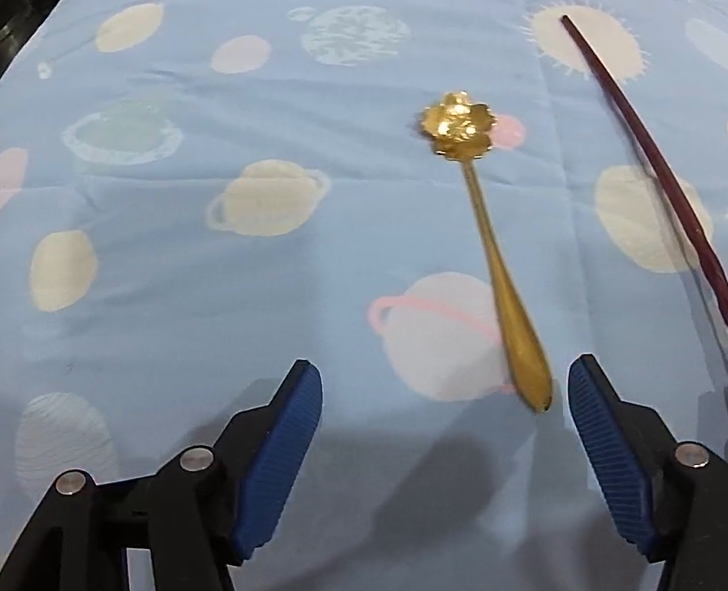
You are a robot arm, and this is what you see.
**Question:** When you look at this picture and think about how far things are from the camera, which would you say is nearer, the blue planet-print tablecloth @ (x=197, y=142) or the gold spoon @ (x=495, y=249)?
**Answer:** The gold spoon is closest.

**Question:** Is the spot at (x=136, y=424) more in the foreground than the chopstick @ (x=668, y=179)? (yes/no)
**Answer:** yes

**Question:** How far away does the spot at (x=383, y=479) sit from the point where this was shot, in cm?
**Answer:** 12.7 centimeters, roughly.

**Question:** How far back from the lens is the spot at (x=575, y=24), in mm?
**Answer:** Maybe 202 millimeters.

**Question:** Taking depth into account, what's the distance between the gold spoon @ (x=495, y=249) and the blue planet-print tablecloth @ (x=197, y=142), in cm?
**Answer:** Estimated: 12.5 centimeters.

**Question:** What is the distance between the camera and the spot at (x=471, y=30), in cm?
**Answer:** Approximately 19.9 centimeters.

